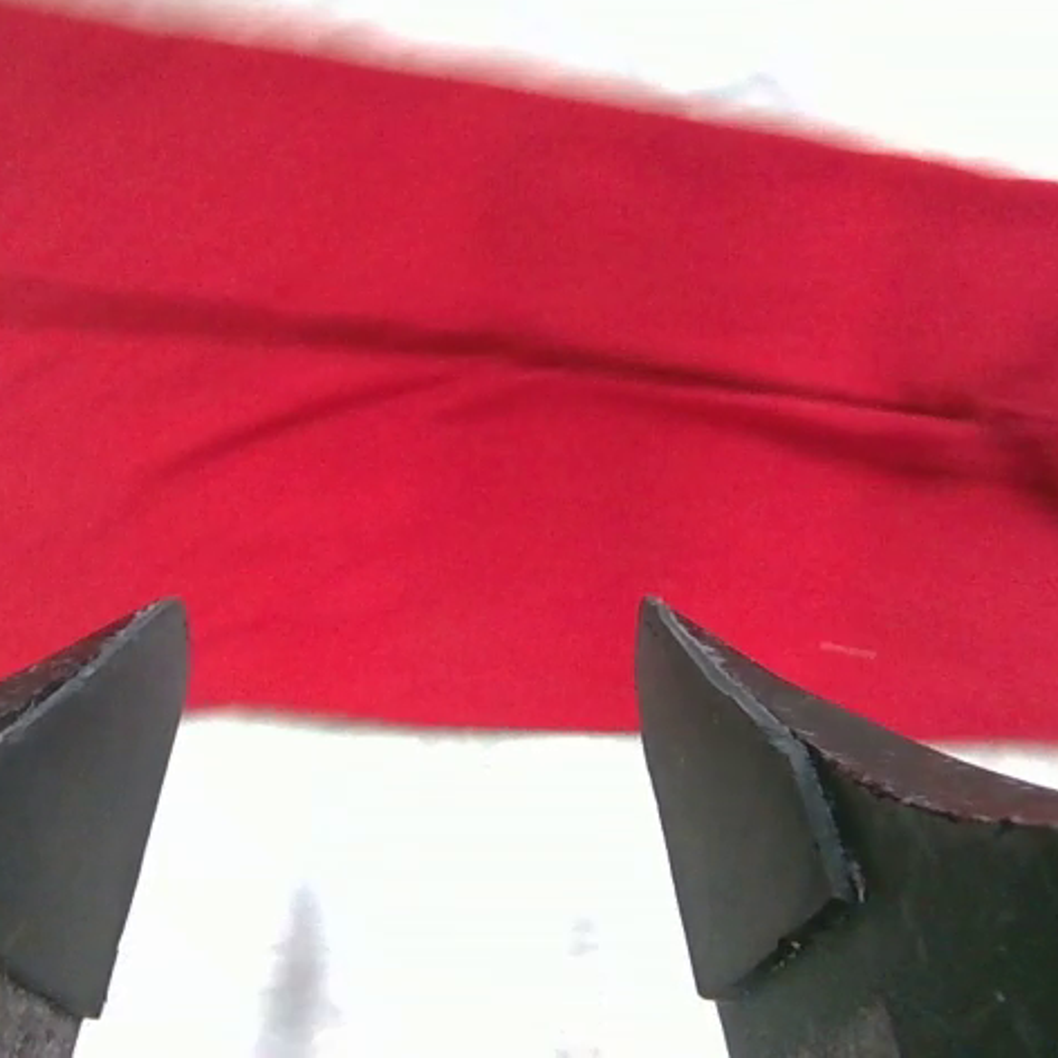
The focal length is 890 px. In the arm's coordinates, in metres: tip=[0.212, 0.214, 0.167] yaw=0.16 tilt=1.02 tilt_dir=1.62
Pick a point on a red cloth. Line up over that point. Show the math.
Red cloth: pixel (415, 373)
Going straight down, the gripper lands at: (343, 630)
Gap right in the picture ≈ 0.024 m
Gap up in the picture ≈ 0.091 m
Picture right, in the arm's axes = (cos(yaw), sin(yaw)) = (cos(0.16), sin(0.16)) = (0.987, 0.159)
Picture up, in the arm's axes = (-sin(yaw), cos(yaw)) = (-0.159, 0.987)
Move = gap right × picture right + gap up × picture up = 0.024 × (0.987, 0.159) + 0.091 × (-0.159, 0.987) = (0.009, 0.094) m
Target = tip + move = (0.212, 0.214) + (0.009, 0.094) = (0.221, 0.308) m
Distance to move = √(0.009² + 0.094²) = 0.094 m
Lined up before moving (within 0.02 m)? 0.094 ≥ 0.02, so no
